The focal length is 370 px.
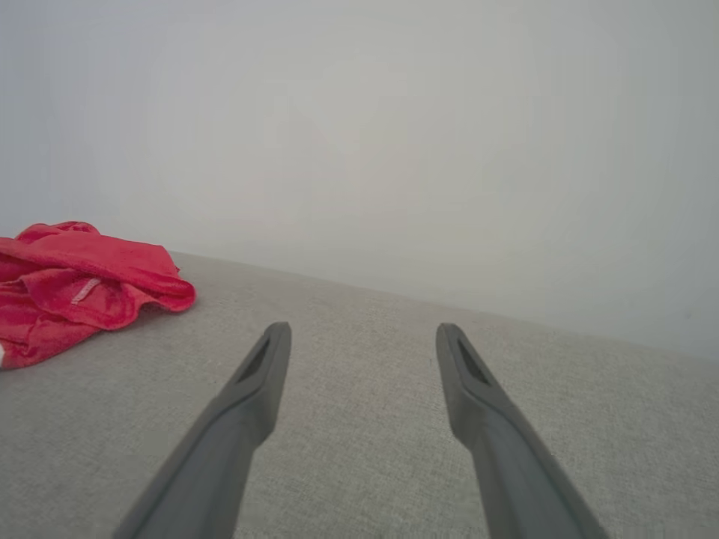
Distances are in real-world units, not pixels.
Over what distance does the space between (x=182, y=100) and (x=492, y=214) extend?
50.9 cm

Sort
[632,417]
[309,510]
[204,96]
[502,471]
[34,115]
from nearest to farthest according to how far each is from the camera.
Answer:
[502,471] → [309,510] → [632,417] → [204,96] → [34,115]

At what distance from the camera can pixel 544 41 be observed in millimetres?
395

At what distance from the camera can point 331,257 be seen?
1.997 feet

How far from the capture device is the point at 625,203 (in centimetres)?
43.2

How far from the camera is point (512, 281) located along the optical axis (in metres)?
0.518

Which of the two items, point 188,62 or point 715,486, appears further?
point 188,62

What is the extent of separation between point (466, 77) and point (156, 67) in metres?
0.480

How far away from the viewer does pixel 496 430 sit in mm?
72

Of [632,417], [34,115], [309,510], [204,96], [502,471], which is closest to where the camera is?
[502,471]

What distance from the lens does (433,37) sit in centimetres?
43.1

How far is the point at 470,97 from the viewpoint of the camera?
444 millimetres

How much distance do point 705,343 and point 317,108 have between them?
59.2 cm

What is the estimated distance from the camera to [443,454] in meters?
0.205

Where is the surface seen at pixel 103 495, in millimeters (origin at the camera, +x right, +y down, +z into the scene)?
(-132, 116, 187)

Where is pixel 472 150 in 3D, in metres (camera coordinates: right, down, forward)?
(0.144, -0.150, 0.469)

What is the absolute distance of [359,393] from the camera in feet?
0.812

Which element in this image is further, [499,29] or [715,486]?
[499,29]

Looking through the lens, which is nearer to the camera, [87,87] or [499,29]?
[499,29]

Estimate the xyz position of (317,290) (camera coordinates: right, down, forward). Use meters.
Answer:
(-0.044, 0.022, 0.395)

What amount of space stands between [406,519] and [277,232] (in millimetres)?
513

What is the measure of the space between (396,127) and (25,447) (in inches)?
18.58

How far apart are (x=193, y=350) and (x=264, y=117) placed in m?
0.390
